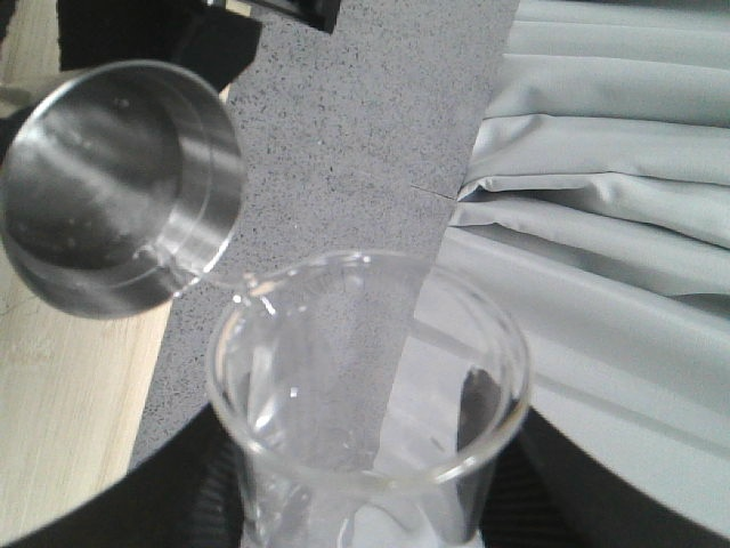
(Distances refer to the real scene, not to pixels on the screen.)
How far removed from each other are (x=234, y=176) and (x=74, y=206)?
3.2 centimetres

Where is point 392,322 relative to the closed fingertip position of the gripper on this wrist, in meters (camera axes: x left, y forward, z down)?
(-0.004, -0.016, -0.021)

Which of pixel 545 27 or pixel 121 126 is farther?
pixel 545 27

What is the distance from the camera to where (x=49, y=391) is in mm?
251

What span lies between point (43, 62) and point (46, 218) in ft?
0.45

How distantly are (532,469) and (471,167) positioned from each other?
1.647 feet

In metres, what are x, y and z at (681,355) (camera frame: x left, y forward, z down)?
(-0.252, 0.456, 0.076)

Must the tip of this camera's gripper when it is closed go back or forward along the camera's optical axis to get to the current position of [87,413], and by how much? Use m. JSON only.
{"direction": "forward", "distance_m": 0.154}

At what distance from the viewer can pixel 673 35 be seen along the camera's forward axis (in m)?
0.46

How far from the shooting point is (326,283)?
0.08 metres

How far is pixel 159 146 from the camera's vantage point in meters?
0.11

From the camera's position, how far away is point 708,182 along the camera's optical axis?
0.43m

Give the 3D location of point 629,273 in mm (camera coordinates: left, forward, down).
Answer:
(-219, 474, 10)

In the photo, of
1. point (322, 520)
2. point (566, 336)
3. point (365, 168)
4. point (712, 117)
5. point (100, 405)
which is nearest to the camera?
point (322, 520)

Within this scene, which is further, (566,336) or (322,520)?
(566,336)

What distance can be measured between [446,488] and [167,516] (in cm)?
3.6

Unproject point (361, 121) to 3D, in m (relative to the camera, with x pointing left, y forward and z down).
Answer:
(0.006, 0.401, -0.101)

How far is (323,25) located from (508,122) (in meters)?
0.43

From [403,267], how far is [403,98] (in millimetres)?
363

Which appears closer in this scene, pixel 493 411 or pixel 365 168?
pixel 493 411

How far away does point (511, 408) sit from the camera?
9.6cm

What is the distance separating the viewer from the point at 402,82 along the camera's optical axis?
427mm

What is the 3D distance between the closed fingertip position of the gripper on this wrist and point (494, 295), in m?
0.45

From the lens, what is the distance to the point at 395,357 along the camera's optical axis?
0.10 meters

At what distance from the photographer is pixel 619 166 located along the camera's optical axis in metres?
0.47

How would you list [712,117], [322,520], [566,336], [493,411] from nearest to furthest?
1. [322,520]
2. [493,411]
3. [712,117]
4. [566,336]

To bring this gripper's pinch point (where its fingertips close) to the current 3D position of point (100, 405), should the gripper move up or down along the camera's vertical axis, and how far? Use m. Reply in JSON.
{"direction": "down", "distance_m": 0.039}
